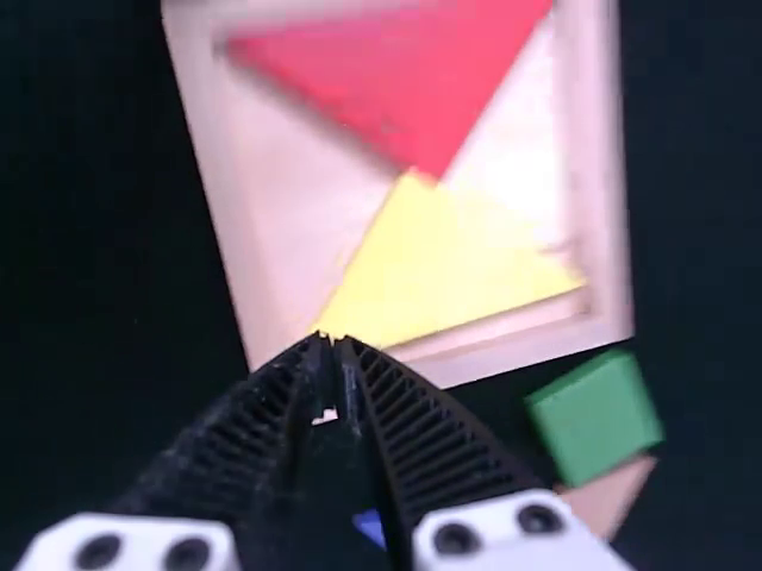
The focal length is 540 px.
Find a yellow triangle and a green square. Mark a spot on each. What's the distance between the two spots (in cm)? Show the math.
Yellow triangle: pixel (447, 274), depth ≈ 17.8 cm
Green square: pixel (595, 418), depth ≈ 18.4 cm
Gap across the image ≈ 7.1 cm
Depth gap = 18.4 - 17.8 = 0.6 cm
Total distance = √(gap across the image² + depth gap²) = √(7.1² + 0.6²) = 7.1 cm
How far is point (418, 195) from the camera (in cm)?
17.2
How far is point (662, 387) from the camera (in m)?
0.20
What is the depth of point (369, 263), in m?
0.17
